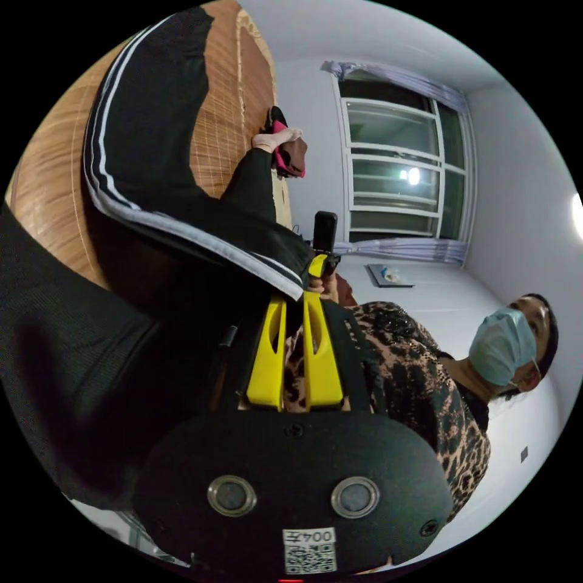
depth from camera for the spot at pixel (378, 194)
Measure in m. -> Approx. 1.941 meters
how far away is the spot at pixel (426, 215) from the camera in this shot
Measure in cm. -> Approx. 192.8 centimeters
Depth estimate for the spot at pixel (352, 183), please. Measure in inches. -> Approx. 72.4 inches
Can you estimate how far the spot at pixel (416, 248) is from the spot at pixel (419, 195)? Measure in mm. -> Approx. 805 millimeters
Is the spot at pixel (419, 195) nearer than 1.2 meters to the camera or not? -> No
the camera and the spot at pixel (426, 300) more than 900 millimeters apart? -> Yes
